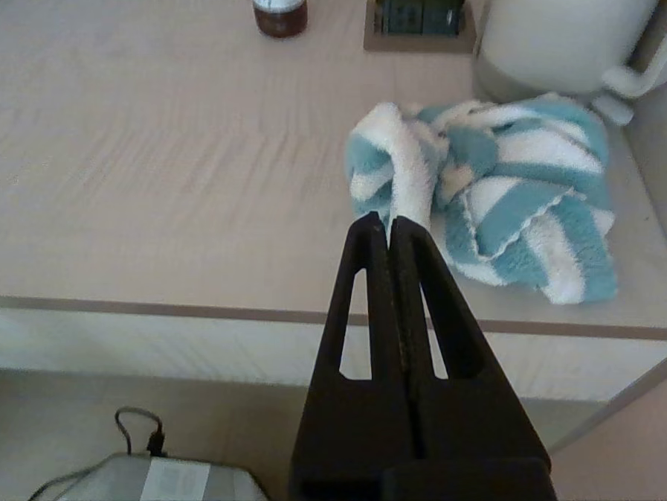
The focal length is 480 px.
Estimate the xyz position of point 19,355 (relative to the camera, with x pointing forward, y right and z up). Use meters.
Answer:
(0.502, -0.323, -0.108)

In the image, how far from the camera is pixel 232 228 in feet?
1.41

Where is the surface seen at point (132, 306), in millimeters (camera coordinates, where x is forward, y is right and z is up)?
(394, -163, -45)

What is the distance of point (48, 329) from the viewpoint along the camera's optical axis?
0.44m

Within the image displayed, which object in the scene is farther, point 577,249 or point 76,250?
point 76,250

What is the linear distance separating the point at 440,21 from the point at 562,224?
1.184 ft

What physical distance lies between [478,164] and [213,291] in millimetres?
232

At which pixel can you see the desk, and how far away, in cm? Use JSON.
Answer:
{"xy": [99, 169], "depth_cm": 47.8}

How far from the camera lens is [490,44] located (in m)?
0.46

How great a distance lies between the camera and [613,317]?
358 mm

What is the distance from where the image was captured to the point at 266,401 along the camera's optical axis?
3.536ft

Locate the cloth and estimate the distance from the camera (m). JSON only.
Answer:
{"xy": [494, 195], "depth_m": 0.346}

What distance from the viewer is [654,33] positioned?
0.39 m

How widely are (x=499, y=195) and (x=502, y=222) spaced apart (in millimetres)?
22

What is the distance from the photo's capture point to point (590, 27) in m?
0.39

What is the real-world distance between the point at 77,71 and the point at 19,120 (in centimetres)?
9.3

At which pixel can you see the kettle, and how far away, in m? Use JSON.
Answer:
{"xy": [564, 32], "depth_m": 0.396}

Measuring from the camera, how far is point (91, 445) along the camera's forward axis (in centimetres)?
106.2

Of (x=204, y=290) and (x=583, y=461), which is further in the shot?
(x=583, y=461)

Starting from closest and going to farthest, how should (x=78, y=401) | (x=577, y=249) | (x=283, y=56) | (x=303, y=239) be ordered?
(x=577, y=249), (x=303, y=239), (x=283, y=56), (x=78, y=401)
